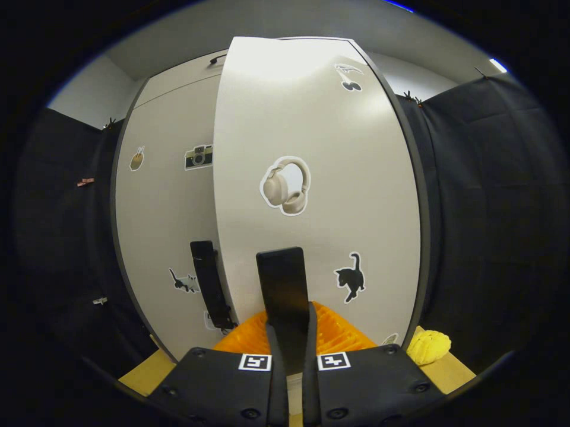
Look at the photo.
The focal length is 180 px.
What's the depth of pixel <257, 98> in this frame?
1) 13cm 2) 7cm
1) 13cm

From the viewpoint of this shot, is pixel <297, 153> under 8cm away?
1) Yes 2) No
2) No

How far away from the viewer does pixel <360, 183> sit?
1) 22cm 2) 16cm
2) 16cm

Determine whether pixel <309, 142> is positioned farther from the camera than pixel <232, 343>.
1) Yes 2) No
1) Yes

distance pixel <268, 180> and pixel <360, 183>
1) 9cm 2) 2cm 3) 5cm
1) 9cm

